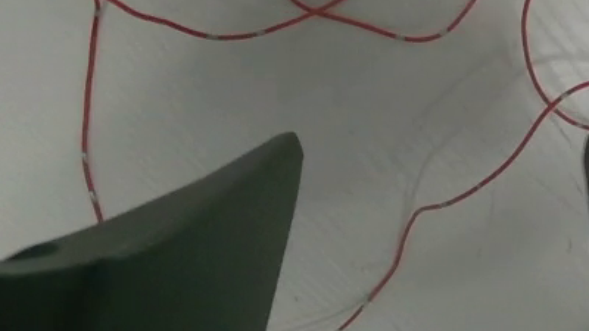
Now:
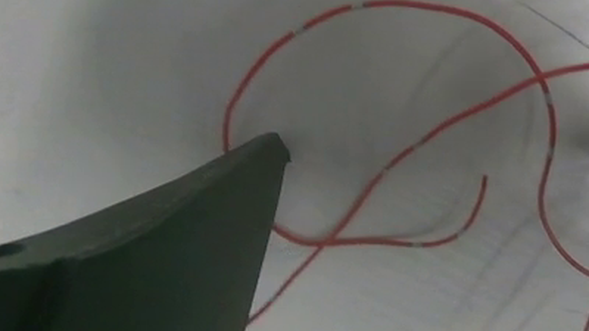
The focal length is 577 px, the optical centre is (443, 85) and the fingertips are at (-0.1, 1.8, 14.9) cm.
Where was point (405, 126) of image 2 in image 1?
out of view
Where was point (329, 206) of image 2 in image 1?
out of view
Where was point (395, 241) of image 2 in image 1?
[380, 30]
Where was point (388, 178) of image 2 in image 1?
out of view
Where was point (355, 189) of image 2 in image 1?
out of view
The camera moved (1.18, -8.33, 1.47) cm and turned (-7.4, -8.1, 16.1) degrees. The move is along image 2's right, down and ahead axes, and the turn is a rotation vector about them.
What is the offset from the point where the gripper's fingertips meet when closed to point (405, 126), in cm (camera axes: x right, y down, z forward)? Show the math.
Match in image 1: out of view, so can't triangulate
Estimated depth ≈ 15.1 cm
Right of the camera = (x - centre x) × depth / focal length = (405 - 443) × 15.1 / 577 = -1.0 cm
Down from the camera = (y - centre y) × depth / focal length = (126 - 85) × 15.1 / 577 = 1.1 cm
From the fingertips = (right, down, depth) - fingertips = (-1.0, 1.1, 15.1) - (-0.1, 1.8, 14.9) = (-0.9, -0.7, 0.2) cm
Between the fingers? maybe
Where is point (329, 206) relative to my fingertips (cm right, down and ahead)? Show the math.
Match in image 1: out of view, so can't triangulate
Estimated depth ≈ 16.0 cm
Right of the camera = (x - centre x) × depth / focal length = (329 - 443) × 16.0 / 577 = -3.2 cm
Down from the camera = (y - centre y) × depth / focal length = (206 - 85) × 16.0 / 577 = 3.4 cm
From the fingertips = (right, down, depth) - fingertips = (-3.2, 3.4, 16.0) - (-0.1, 1.8, 14.9) = (-3.1, 1.6, 1.1) cm
Between the fingers? no
